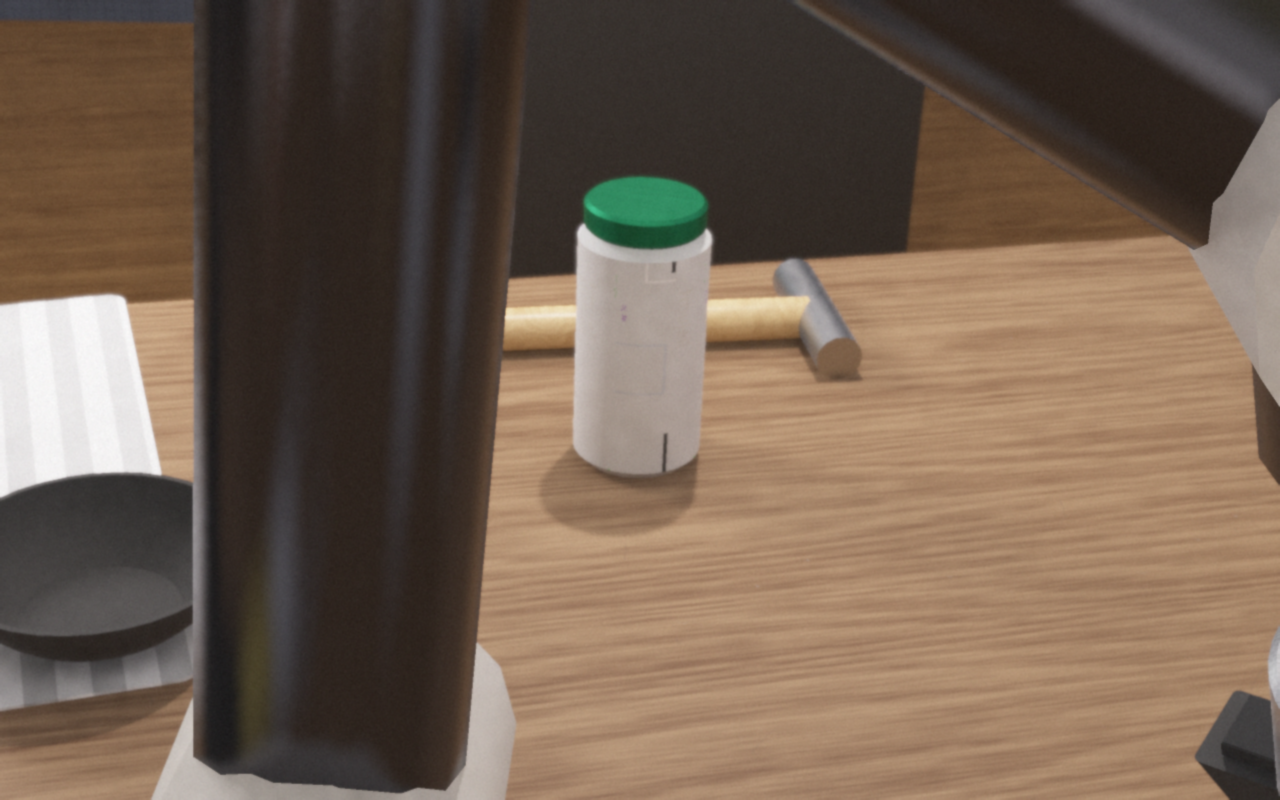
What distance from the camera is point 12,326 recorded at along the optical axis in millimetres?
1088

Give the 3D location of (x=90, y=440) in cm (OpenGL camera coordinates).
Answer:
(-28.6, -2.1, -97.5)

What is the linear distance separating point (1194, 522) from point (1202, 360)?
19.3 centimetres

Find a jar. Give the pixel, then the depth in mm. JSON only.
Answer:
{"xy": [641, 326], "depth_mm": 917}

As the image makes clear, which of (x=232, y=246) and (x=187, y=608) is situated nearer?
(x=232, y=246)

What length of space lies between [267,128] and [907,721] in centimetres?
48.0

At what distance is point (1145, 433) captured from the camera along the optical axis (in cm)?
102.8

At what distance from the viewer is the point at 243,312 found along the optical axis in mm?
423

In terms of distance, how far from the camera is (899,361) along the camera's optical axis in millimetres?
1094

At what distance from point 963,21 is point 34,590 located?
0.614 m

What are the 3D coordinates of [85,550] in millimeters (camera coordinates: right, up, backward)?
(-257, -70, -866)

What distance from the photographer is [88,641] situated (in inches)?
30.15

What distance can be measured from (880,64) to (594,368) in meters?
1.340

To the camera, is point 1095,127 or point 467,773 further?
point 467,773

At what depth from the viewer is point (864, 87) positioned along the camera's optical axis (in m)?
2.196

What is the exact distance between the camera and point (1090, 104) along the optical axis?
1.170 ft

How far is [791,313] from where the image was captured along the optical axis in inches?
43.23

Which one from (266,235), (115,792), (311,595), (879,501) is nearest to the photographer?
(266,235)
